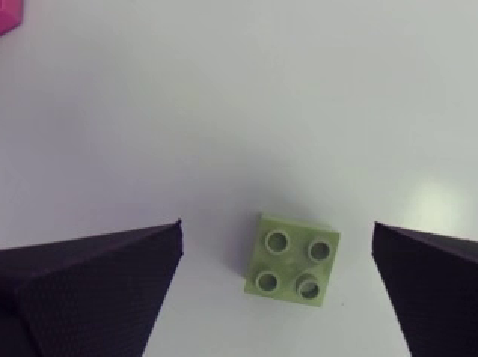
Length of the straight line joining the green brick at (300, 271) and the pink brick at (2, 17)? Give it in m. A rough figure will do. Straight line: 0.20 m.
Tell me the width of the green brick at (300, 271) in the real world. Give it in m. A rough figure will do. Something like 0.03 m.
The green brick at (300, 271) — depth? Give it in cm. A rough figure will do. Roughly 13 cm.
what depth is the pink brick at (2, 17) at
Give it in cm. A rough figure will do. That's 13 cm.
